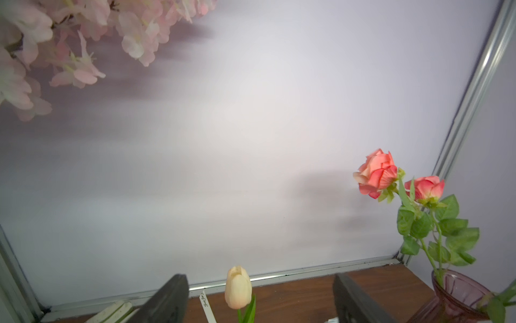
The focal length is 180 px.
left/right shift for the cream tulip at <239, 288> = left 2cm
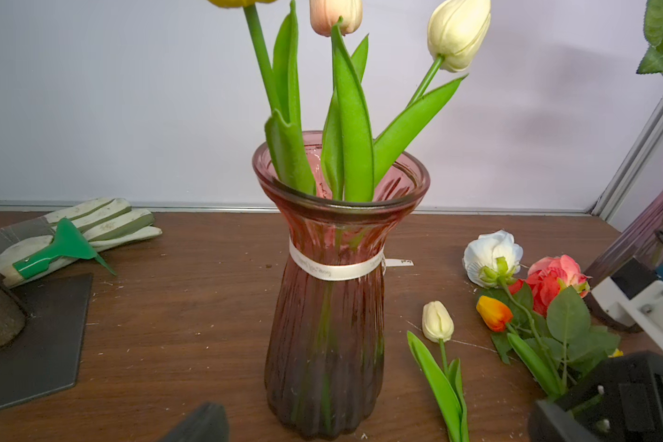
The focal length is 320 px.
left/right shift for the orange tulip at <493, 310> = right 15cm
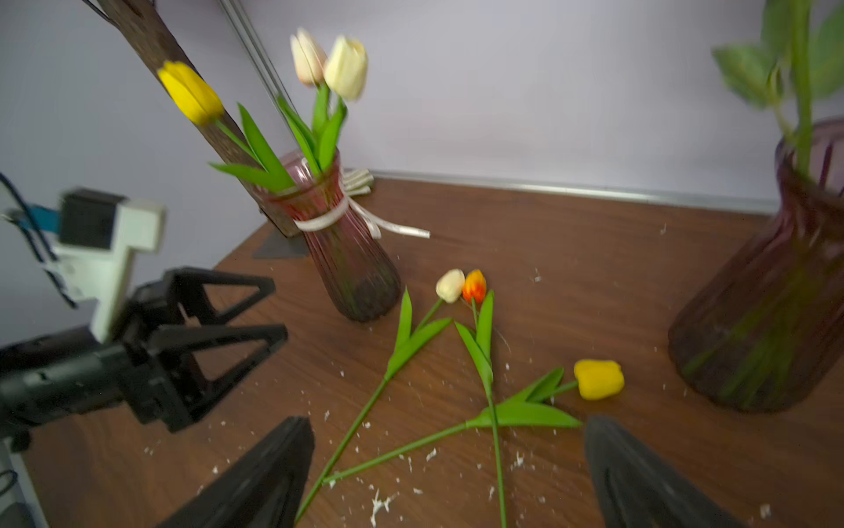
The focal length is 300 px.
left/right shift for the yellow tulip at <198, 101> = left 23cm
